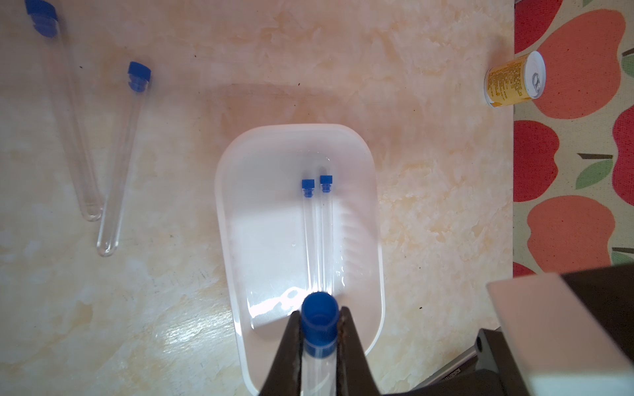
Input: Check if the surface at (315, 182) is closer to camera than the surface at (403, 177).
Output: Yes
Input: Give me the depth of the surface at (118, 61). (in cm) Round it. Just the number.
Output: 20
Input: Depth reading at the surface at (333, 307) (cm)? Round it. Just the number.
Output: 8
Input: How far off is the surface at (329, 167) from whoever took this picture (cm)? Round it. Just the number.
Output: 29
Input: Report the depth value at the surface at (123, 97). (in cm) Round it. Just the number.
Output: 20
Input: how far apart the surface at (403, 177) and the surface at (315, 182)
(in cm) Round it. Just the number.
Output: 16
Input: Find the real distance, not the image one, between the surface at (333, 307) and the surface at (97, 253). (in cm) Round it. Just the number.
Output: 23
